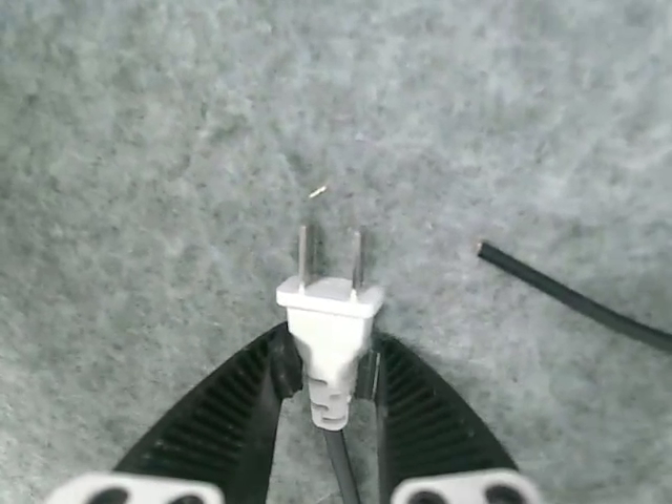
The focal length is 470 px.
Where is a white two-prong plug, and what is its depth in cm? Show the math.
Pixel: (328, 316)
Opposite edges: (286, 315), (370, 338)
Span in the image = sqrt((370 - 286)^2 + (338 - 315)^2) = 87 px
Real span ≈ 2.1 cm
Distance = focal length * real span / span in the image = 470 * 2.1 / 87 = 11.3 cm
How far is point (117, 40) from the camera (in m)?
0.108
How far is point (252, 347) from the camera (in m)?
0.109
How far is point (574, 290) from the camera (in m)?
0.106
